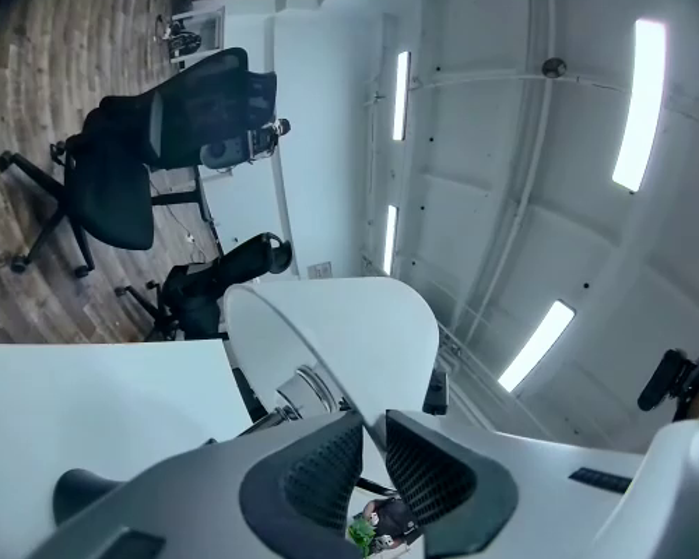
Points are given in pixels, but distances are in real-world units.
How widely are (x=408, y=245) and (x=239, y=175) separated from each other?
10.550 ft

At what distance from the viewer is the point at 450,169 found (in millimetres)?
2732

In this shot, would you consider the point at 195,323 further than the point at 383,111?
No

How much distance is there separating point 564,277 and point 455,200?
1773 millimetres

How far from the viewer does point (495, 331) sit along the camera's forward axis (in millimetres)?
2603

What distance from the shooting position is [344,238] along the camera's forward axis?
4.565m

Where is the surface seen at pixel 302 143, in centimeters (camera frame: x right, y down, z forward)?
(-84.7, -240.9, 344.8)

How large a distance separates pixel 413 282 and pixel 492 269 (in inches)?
70.31

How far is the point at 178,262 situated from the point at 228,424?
2.172 m

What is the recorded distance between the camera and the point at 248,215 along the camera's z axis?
12.106ft

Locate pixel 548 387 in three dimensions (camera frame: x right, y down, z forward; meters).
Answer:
(2.557, 1.343, 1.819)

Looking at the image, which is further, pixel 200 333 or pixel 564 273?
pixel 564 273

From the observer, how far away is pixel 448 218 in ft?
9.813

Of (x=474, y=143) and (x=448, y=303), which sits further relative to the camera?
(x=448, y=303)

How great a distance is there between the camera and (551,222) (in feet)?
5.571

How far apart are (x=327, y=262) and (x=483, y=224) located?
3144 millimetres

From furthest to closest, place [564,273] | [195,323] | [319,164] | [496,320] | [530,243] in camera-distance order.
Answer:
[319,164] → [496,320] → [530,243] → [564,273] → [195,323]

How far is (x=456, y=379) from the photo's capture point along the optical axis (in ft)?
9.145

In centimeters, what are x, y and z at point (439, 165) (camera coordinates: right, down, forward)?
(133.0, -177.2, 289.7)

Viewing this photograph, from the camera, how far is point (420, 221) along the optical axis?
3568 millimetres

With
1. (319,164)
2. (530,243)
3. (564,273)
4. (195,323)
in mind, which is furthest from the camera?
(319,164)

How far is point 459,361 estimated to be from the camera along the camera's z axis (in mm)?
2806

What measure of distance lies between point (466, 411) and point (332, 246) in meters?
3.874
